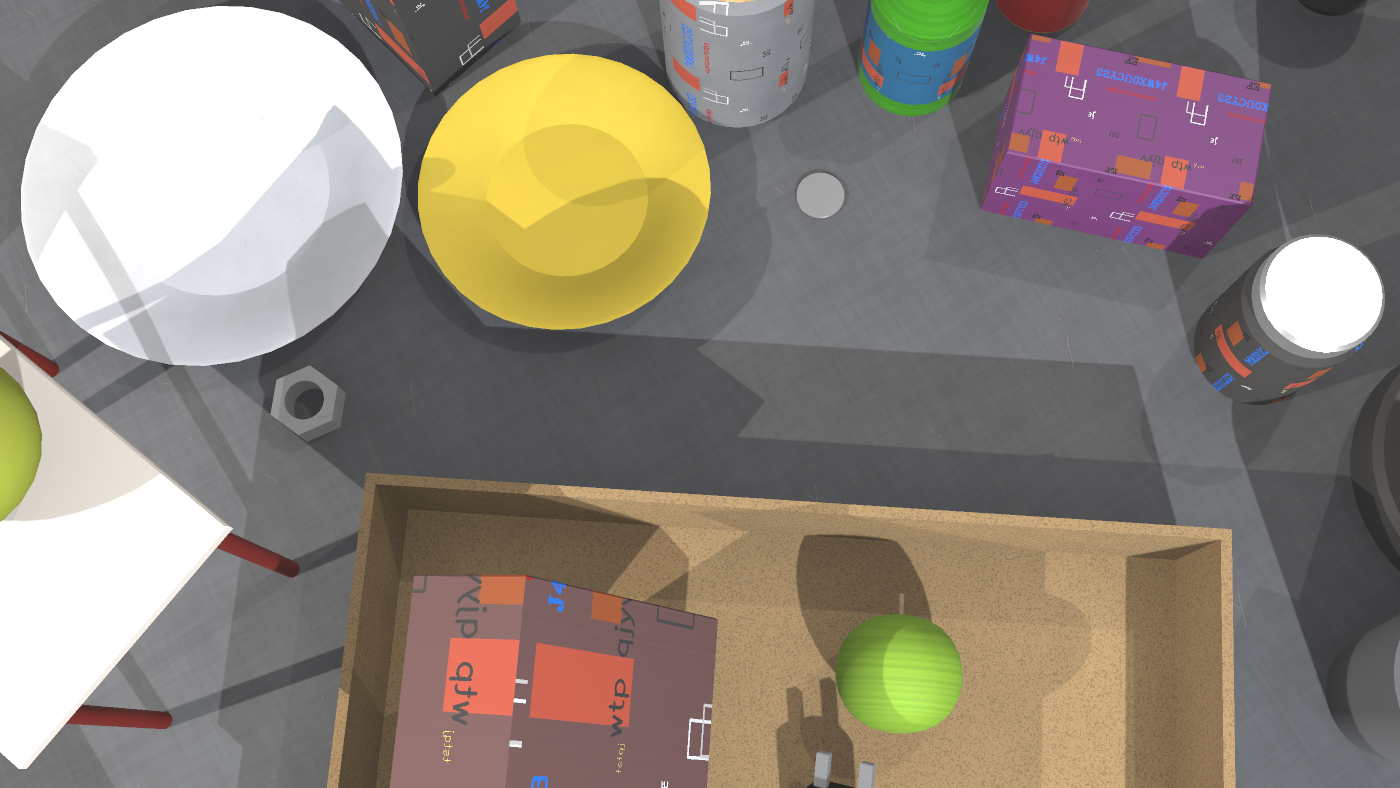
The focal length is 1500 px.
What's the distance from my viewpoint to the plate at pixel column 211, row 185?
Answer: approx. 812 mm
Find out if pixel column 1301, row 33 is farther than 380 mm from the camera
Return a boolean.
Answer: true
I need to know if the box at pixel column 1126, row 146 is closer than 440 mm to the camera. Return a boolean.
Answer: false
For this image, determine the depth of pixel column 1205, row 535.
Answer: approx. 683 mm
